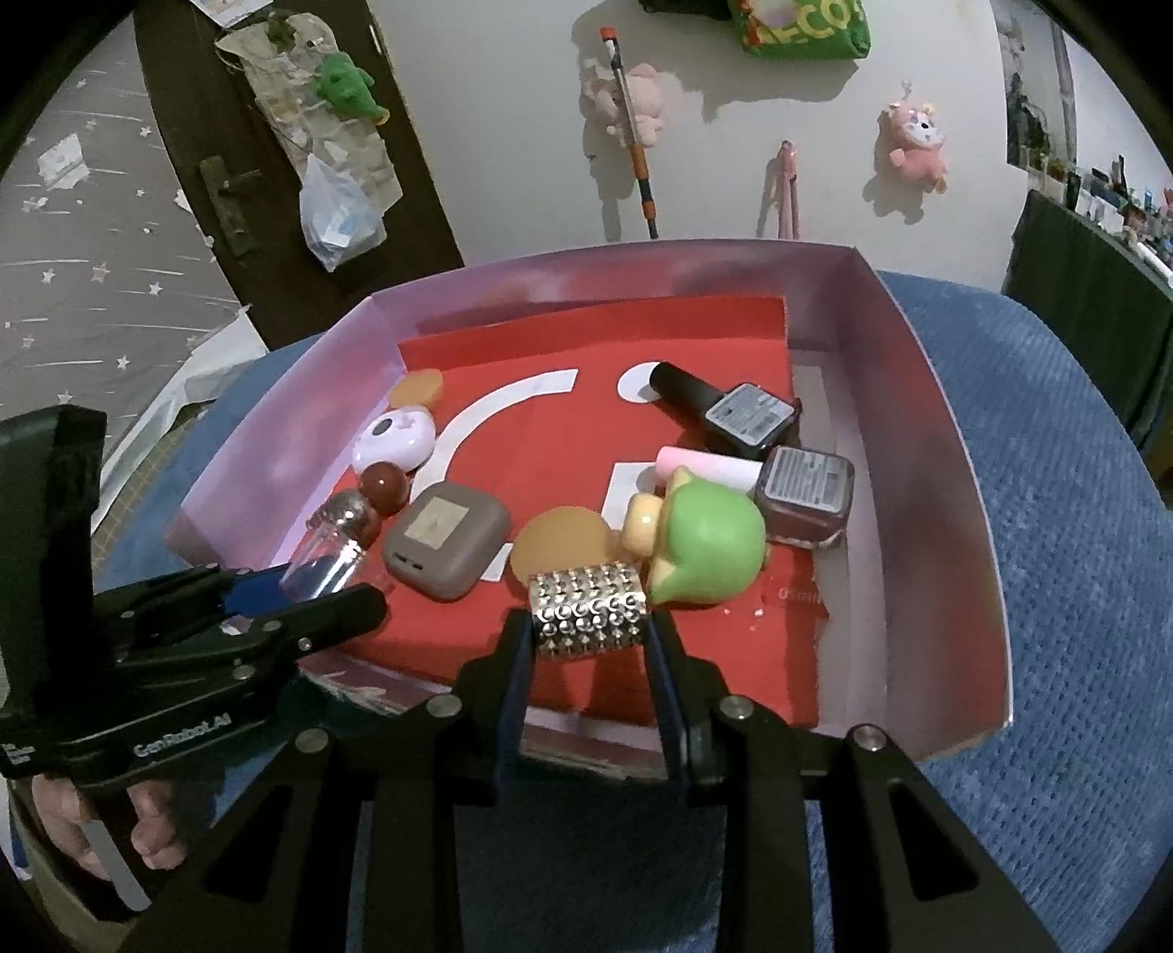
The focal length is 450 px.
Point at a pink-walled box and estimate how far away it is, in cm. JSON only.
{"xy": [914, 643], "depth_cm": 10.2}
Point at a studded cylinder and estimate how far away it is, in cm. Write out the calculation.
Position in the image: (592, 610)
Edge pixels: (582, 567), (595, 654)
Apparent size = sqrt((595 - 582)^2 + (654 - 567)^2) = 88 px
Physical size: about 2.5 cm
Depth = focal length * physical size / apparent size = 450 * 2.5 / 88 = 12.8 cm
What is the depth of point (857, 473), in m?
0.167
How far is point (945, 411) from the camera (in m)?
0.093
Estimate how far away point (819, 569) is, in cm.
14.5
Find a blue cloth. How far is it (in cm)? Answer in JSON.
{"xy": [584, 865], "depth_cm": 10.4}
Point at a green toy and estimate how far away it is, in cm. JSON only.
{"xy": [702, 537], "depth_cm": 12.8}
